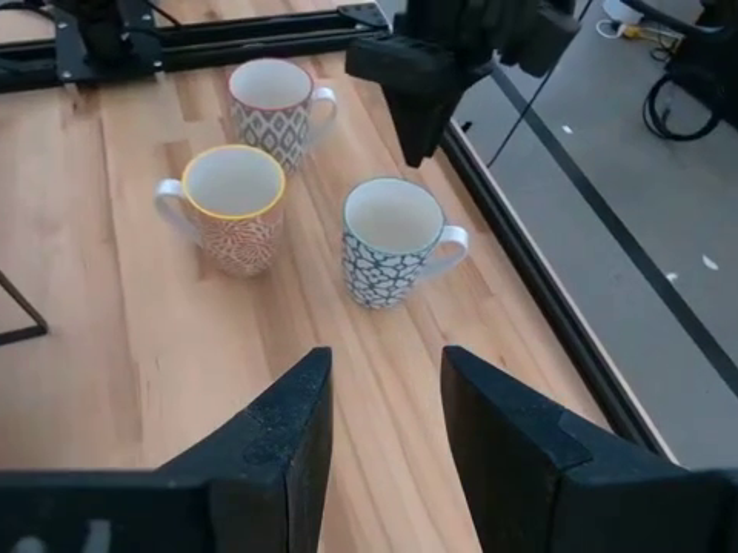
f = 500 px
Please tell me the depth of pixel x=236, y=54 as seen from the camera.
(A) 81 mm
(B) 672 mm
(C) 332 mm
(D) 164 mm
B
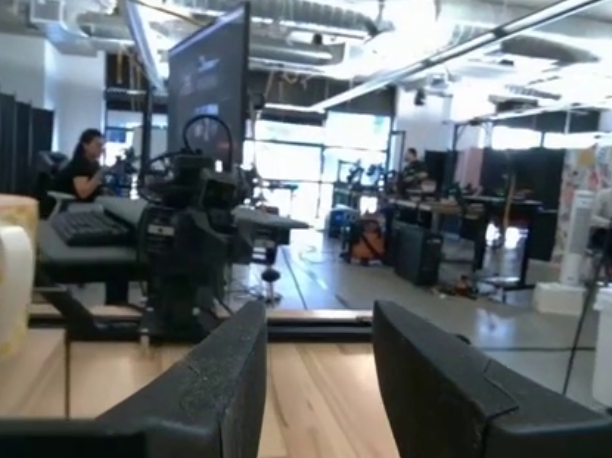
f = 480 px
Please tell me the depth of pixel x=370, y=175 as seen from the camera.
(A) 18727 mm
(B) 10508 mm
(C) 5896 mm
C
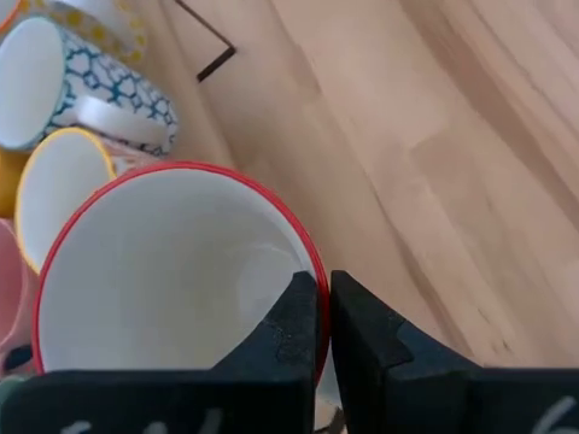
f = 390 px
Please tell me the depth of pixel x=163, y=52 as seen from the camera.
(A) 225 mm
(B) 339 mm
B
